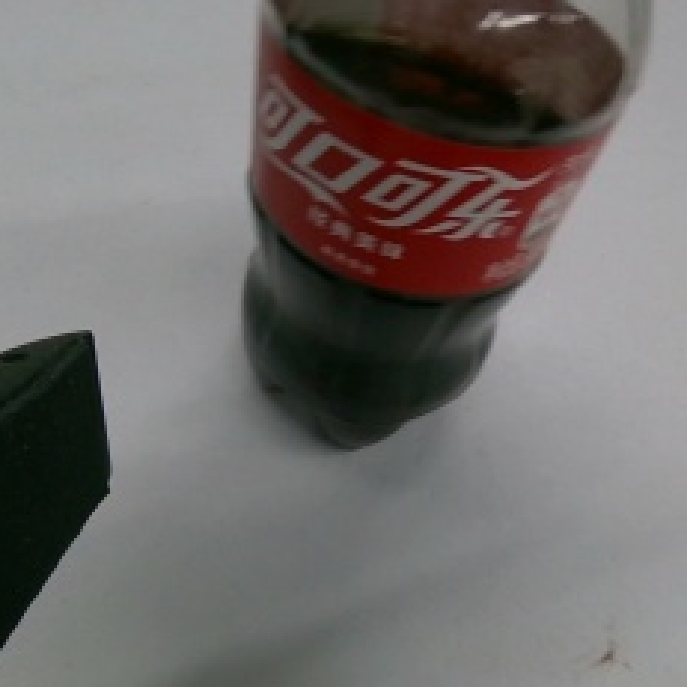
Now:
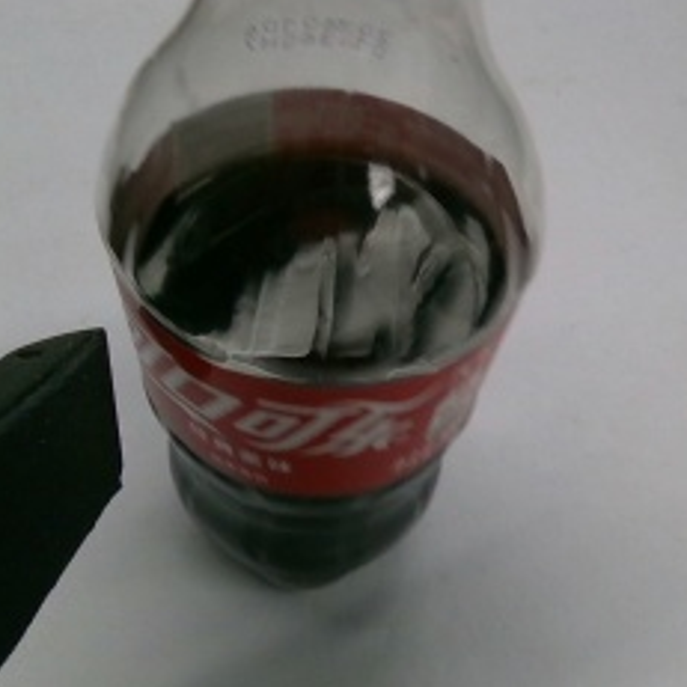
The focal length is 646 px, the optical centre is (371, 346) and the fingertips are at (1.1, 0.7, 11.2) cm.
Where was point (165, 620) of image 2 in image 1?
[219, 463]
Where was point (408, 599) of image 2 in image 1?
[449, 466]
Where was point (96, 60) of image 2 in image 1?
out of view
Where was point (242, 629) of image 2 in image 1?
[290, 477]
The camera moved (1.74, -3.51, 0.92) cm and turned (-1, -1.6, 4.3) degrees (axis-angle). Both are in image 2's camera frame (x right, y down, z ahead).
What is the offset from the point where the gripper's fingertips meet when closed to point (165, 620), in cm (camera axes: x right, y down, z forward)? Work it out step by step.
In image 1: (219, 463)
Lens distortion: small
With the camera's turn undone = (219, 463) rotated by (1, 1.6, -4.3) degrees = (247, 461)
Parallax in y = 461 − 620 = -159 px
Pixels from centre = 461 − 346 = 115 px
Depth = (focal length × move down − pixels from centre × move ahead) / parallax = (646 × (-3.51) − 115 × 0.92) / (-159) = (-2267.46 − 105.8) / (-159) = -2373.26 / (-159) = 14.9 cm
Right of the camera = (x − centre x) × depth / focal length = (165 − 371) × 14.9 / 646 = -4.8 cm
Down from the camera = (y − centre y) × depth / focal length = (620 − 346) × 14.9 / 646 = 6.3 cm
Offset = (right, down, depth) − fingertips = (-4.8, 6.3, 14.9) − (1.1, 0.7, 11.2) = (-5.9, 5.6, 3.7) cm
Between the fingers? no
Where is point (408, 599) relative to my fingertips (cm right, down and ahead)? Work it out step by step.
In image 1: (449, 466)
Lens distortion: small
With the camera's turn undone = (449, 466) rotated by (1, 1.6, -4.3) degrees = (475, 448)
Parallax in y = 448 − 599 = -151 px
Pixels from centre = 448 − 346 = 102 px
Depth = (focal length × move down − pixels from centre × move ahead) / parallax = (646 × (-3.51) − 102 × 0.92) / (-151) = (-2267.46 − 93.84) / (-151) = -2361.3 / (-151) = 15.6 cm
Right of the camera = (x − centre x) × depth / focal length = (408 − 371) × 15.6 / 646 = 0.9 cm
Down from the camera = (y − centre y) × depth / focal length = (599 − 346) × 15.6 / 646 = 6.1 cm
Offset = (right, down, depth) − fingertips = (0.9, 6.1, 15.6) − (1.1, 0.7, 11.2) = (-0.2, 5.4, 4.4) cm
Between the fingers? no
